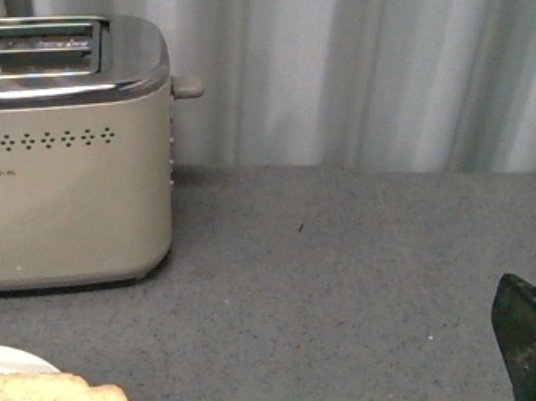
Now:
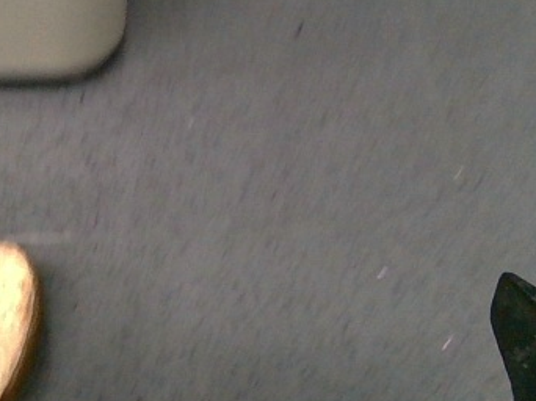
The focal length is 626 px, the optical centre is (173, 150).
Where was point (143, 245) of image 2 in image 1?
[204, 390]
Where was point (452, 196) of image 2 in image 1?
[437, 333]
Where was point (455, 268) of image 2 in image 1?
[448, 385]
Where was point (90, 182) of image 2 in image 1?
[158, 350]
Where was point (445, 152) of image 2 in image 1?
[427, 302]
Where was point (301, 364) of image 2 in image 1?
out of view
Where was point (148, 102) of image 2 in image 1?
[194, 290]
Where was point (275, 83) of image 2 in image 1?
[288, 267]
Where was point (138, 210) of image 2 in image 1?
[197, 366]
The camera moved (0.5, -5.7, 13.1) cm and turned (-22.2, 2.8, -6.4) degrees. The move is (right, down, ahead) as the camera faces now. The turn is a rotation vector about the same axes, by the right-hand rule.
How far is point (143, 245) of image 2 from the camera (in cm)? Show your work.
In image 1: (204, 390)
Lens distortion: small
Corrected for the turn = (204, 390) rotated by (22.2, -2.8, 6.4) degrees = (160, 137)
Shift in y = 137 - 245 = -108 px
Pixels from centre = 137 - 150 = -13 px
Depth = (focal length * move down - pixels from centre * move ahead) / shift = (626 * (-5.7) - (-13) * 13.1) / (-108) = (-3568.2 - (-170.3)) / (-108) = -3397.9 / (-108) = 31.5 cm
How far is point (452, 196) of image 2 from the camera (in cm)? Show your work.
In image 1: (437, 333)
Lens distortion: small
Corrected for the turn = (437, 333) rotated by (22.2, -2.8, 6.4) degrees = (384, 109)
Shift in y = 109 - 196 = -87 px
Pixels from centre = 109 - 150 = -41 px
Depth = (focal length * move down - pixels from centre * move ahead) / shift = (626 * (-5.7) - (-41) * 13.1) / (-87) = (-3568.2 - (-537.1)) / (-87) = -3031.1 / (-87) = 34.8 cm
